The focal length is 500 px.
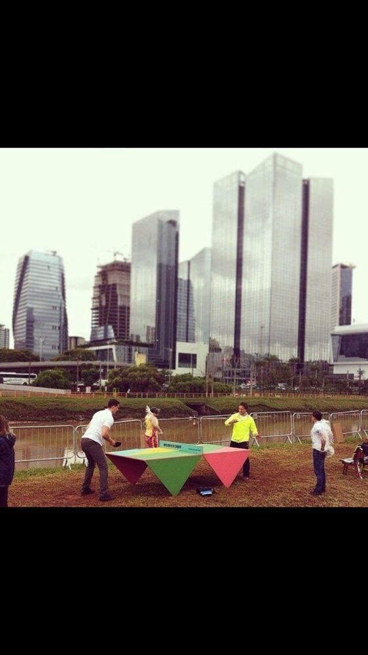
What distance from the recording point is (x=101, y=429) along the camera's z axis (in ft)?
21.8

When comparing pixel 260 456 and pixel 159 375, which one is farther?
pixel 159 375

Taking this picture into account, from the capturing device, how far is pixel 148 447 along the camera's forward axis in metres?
9.41

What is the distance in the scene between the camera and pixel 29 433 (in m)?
22.8

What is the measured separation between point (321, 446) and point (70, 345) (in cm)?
7548

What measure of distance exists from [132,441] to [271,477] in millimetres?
8298

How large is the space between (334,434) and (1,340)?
37612mm

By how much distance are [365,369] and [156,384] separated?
39.5 feet

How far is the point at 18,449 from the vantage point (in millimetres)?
14461

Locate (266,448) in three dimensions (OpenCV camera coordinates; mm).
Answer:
(2074, 3024, 12547)

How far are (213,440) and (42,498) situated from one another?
25.5 ft

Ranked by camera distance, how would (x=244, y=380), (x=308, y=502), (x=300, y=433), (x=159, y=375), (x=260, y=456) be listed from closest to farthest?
1. (x=308, y=502)
2. (x=260, y=456)
3. (x=300, y=433)
4. (x=159, y=375)
5. (x=244, y=380)

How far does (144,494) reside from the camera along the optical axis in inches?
290

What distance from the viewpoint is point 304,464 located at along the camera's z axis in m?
10.2

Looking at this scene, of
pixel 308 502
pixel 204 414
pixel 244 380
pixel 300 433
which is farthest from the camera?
pixel 244 380

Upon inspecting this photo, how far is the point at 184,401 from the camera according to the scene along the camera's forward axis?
24.7m

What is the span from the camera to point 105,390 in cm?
2964

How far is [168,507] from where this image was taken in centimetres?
668

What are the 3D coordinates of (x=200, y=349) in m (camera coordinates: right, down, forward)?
(2.41, 3.30, 75.44)

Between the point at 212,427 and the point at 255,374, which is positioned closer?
the point at 212,427

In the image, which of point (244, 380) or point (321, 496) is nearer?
point (321, 496)

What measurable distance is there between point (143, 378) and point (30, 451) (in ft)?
54.7

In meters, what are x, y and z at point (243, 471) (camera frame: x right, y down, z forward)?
(1.01, 2.42, 8.45)
